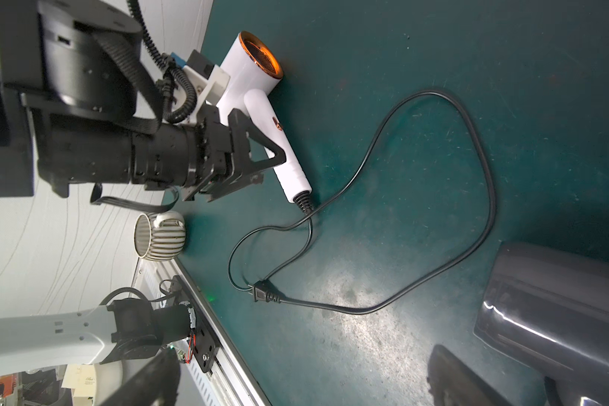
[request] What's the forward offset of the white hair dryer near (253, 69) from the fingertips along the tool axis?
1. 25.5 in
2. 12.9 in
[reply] 2. 12.9 in
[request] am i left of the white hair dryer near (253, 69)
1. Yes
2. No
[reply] 2. No
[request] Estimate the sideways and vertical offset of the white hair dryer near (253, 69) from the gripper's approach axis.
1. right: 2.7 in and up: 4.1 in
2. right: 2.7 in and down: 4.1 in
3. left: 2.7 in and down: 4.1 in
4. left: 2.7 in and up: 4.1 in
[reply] 4. left: 2.7 in and up: 4.1 in
